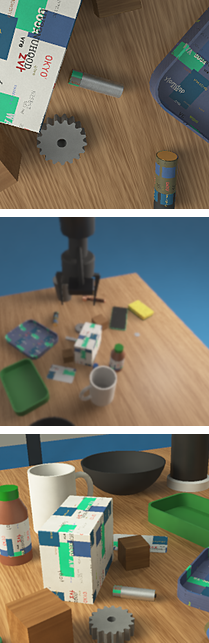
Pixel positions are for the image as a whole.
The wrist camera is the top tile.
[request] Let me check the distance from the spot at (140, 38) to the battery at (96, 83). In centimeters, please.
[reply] About 5.8 centimeters
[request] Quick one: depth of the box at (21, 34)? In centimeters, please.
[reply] About 20.6 centimeters
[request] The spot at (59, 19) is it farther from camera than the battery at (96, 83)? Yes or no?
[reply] No
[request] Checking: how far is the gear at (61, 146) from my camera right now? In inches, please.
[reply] About 12.9 inches
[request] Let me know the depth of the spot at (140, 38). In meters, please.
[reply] About 0.314 meters
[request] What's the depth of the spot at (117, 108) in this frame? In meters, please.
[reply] About 0.337 meters
